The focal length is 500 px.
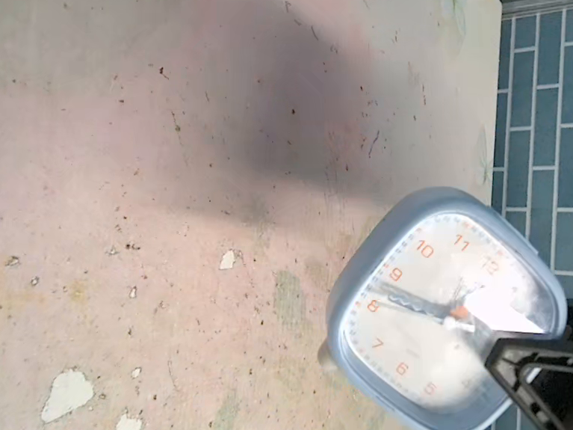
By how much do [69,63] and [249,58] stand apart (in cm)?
10.5

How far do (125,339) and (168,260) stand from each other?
3.9cm

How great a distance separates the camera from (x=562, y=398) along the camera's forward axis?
19.2 centimetres

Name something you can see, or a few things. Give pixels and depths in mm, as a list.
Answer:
- white dial (403,329): 214 mm

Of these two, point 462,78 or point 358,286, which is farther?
point 462,78

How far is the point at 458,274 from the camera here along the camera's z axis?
204mm

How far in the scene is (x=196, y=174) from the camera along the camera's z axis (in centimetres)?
28.2

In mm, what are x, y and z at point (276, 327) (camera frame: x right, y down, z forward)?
(-3, 69, 337)

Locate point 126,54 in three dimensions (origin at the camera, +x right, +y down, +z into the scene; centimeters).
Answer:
(-6.8, -6.8, 25.0)

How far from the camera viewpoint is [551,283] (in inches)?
7.72

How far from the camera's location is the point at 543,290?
198mm

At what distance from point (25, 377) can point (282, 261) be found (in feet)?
0.509

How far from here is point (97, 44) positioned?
0.240 metres

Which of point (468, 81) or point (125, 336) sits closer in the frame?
point (125, 336)

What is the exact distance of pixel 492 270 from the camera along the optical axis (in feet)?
0.659

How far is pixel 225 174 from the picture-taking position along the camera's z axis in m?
0.298

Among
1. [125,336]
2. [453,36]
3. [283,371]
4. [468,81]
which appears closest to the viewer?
[125,336]

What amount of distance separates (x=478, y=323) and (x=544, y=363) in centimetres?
3.2
